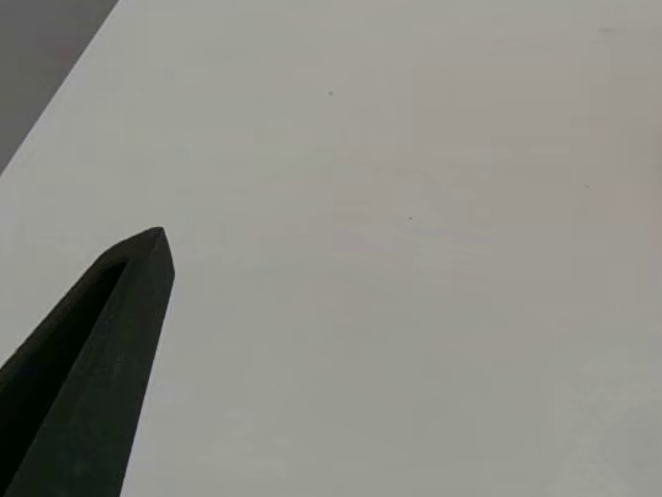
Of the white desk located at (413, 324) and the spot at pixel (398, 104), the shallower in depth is the white desk located at (413, 324).
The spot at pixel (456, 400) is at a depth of 0.338 m.
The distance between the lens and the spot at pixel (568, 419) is 0.327 m.
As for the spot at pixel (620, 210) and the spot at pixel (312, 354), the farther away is the spot at pixel (620, 210).
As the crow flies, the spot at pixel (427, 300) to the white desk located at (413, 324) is 0.017 m.
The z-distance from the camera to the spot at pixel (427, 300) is 0.383 m.
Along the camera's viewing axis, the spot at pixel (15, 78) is 0.816 m out.
